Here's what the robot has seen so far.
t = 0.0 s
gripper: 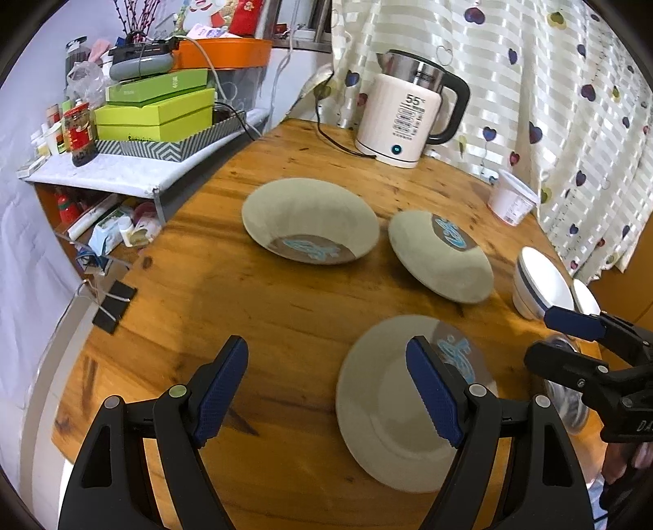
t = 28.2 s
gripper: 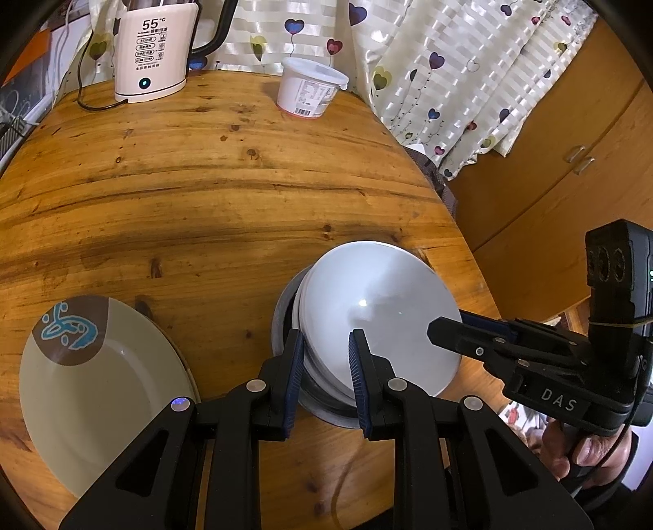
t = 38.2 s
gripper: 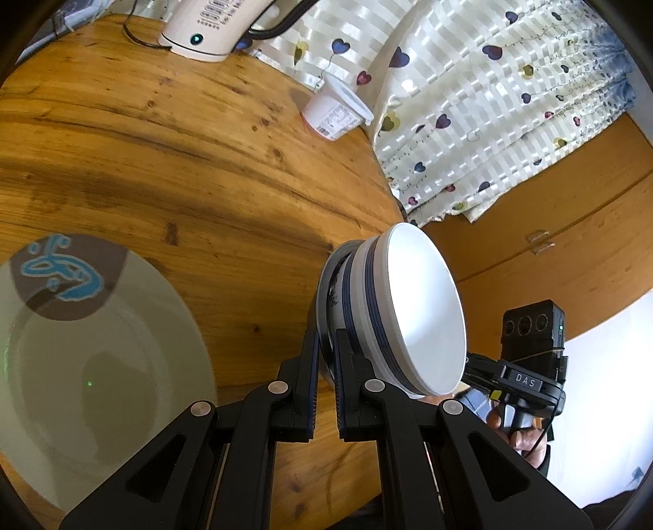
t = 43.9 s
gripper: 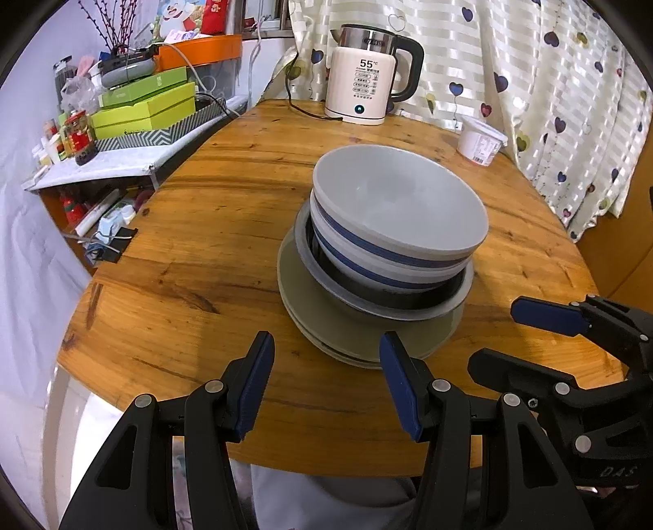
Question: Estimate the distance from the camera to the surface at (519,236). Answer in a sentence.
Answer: I'd estimate 29.9 cm.

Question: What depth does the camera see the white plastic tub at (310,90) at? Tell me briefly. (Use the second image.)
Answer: Looks like 31.8 cm.

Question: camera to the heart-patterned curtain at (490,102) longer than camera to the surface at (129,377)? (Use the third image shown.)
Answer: yes

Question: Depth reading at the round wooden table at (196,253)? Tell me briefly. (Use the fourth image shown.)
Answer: About 21.9 cm from the camera.

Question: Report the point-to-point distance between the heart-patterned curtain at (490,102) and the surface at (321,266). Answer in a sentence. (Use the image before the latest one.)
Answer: It comes to 89.3 cm.

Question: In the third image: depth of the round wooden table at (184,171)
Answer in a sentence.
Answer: The round wooden table at (184,171) sits about 18.4 cm away.

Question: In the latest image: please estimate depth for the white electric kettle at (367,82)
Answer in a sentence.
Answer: The white electric kettle at (367,82) sits about 40.3 cm away.

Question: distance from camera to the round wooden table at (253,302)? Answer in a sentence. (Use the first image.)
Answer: It's roughly 20.4 cm from the lens.

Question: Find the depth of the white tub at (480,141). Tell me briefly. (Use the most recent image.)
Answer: 40.2 cm from the camera.

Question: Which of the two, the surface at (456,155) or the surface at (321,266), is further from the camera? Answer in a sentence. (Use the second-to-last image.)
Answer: The surface at (456,155) is the more distant one.

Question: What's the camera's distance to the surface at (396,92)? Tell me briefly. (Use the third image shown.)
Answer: Looks like 48.7 cm.

